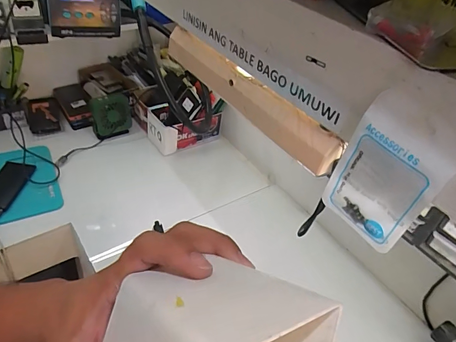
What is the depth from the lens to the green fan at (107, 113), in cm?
102.8
